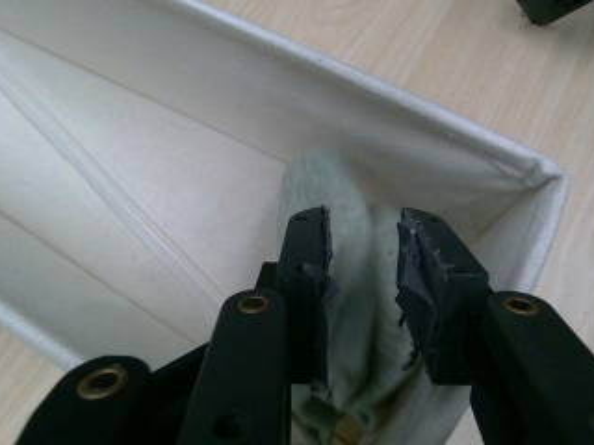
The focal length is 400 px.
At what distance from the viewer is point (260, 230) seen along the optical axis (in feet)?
0.68

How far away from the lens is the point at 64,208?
22.7cm

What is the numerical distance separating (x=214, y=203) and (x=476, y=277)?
0.16m

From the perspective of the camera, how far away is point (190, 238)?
0.21 m

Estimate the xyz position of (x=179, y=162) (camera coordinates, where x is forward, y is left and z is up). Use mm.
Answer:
(225, 64, 33)

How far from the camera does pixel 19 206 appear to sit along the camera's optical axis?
23.1cm

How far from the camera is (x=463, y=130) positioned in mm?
101

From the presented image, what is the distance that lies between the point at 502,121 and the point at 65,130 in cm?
24.8

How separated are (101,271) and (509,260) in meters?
0.19

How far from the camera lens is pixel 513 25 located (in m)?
0.23

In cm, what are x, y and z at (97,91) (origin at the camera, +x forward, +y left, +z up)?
(24.8, 11.8, 7.8)

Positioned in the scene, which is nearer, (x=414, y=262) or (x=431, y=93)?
(x=414, y=262)

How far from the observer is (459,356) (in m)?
0.08

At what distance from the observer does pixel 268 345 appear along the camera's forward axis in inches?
2.37

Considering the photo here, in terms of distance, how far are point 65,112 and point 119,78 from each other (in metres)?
0.04

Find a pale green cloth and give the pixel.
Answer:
(344, 230)

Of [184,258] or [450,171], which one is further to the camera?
[184,258]

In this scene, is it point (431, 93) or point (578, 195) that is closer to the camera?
point (578, 195)
